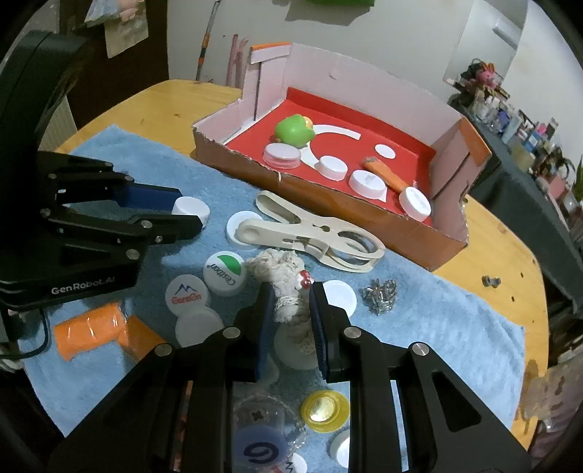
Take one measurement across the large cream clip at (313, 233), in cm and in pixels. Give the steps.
Actual span ≈ 11.3 cm
Opposite edges: (247, 215), (384, 252)
Span in the image = √((384 − 247)² + (252 − 215)²) = 142 px
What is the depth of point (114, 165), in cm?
20.1
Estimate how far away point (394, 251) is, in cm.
19.2
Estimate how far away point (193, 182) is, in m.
0.200
